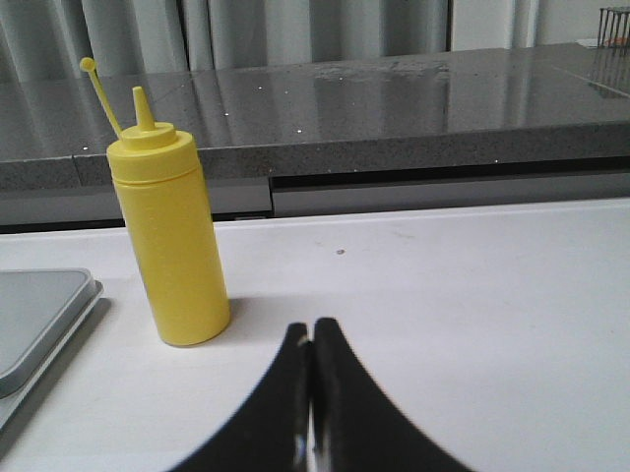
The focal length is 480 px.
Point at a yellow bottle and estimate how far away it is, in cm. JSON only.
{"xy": [154, 159], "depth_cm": 32.6}
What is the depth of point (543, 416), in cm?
30.9
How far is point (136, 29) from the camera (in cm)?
112.2
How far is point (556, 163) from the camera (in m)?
0.580
